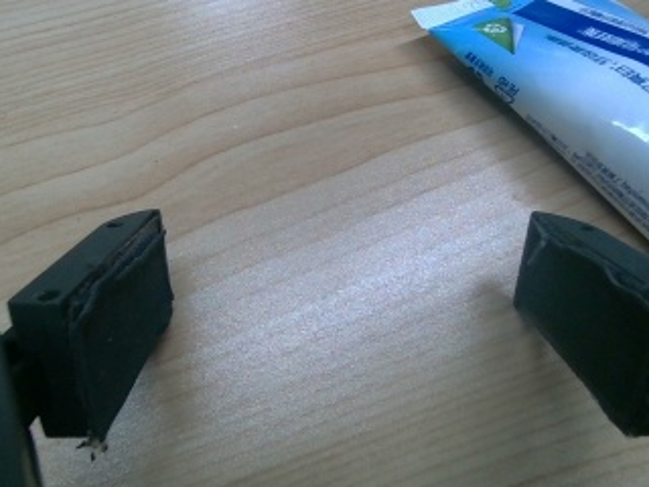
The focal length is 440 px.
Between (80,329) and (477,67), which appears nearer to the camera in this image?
(80,329)

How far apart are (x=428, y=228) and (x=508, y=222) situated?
0.021 meters

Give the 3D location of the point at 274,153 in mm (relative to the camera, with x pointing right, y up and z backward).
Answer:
(-14, 25, -120)

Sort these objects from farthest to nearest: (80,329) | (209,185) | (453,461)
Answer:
(209,185) → (453,461) → (80,329)

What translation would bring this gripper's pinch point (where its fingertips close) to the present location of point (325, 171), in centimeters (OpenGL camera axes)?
(-0.8, 2.1, -0.7)

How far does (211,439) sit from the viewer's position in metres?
0.090

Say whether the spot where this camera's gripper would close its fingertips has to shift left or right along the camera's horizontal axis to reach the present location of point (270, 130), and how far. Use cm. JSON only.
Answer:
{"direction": "left", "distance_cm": 2.3}

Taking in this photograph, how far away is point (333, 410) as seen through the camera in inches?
3.69

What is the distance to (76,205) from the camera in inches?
4.38

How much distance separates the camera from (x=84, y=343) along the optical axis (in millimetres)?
63

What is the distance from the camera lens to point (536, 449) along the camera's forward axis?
0.092 metres

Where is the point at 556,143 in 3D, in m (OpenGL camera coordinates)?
(0.060, 0.026, -0.114)

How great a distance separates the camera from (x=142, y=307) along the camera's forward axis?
0.081 metres

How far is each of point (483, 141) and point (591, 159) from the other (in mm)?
27

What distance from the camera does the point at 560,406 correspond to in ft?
0.314

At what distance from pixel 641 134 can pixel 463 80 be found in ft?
0.169

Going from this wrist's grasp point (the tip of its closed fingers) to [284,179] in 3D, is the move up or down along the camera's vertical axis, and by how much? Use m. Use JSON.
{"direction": "up", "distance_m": 0.019}

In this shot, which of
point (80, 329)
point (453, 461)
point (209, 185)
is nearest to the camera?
point (80, 329)

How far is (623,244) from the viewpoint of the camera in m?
0.072

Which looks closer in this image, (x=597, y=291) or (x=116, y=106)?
(x=597, y=291)

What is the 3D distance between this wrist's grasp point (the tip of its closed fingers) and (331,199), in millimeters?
15

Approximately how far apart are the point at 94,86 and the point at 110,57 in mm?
12

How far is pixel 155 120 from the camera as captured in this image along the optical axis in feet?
0.405

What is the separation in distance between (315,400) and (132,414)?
39 mm

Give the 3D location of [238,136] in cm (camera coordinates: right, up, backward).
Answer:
(-2.4, 3.0, -12.2)

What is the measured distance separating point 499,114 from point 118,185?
108mm

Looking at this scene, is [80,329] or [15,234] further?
[15,234]
